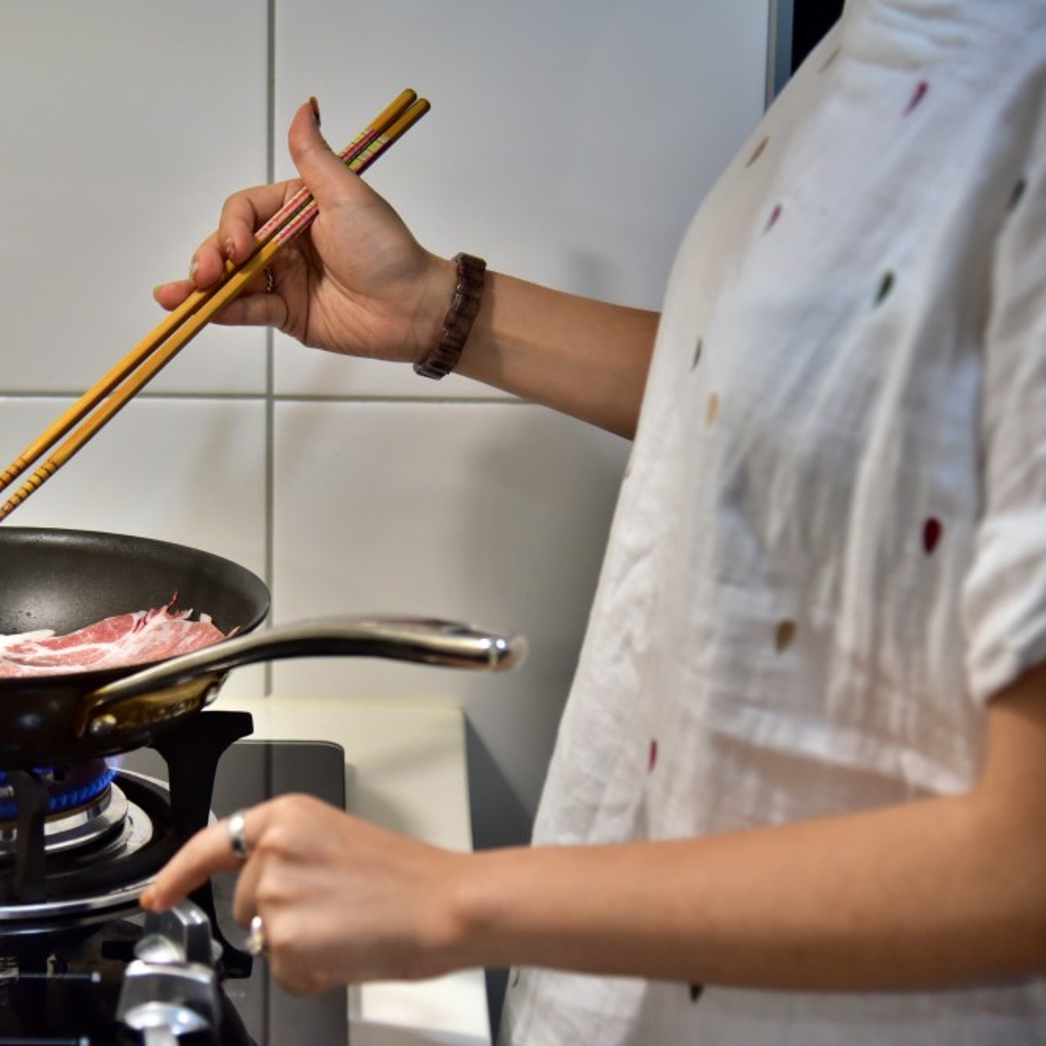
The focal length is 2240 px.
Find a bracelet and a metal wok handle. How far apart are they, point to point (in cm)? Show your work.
Bracelet: at (456, 320), depth ≈ 119.1 cm
Metal wok handle: at (306, 642), depth ≈ 95.3 cm
Gap in the image plane ≈ 18.0 cm
Depth gap = 119.1 - 95.3 = 23.8 cm
Total distance = sqrt(gap in the image plane^2 + depth gap^2) = sqrt(18.0^2 + 23.8^2) = 29.8 cm
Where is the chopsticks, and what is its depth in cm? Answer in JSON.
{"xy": [179, 326], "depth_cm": 120.2}
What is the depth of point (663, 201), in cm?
130.0
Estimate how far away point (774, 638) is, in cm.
94.8
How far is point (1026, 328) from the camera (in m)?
0.855
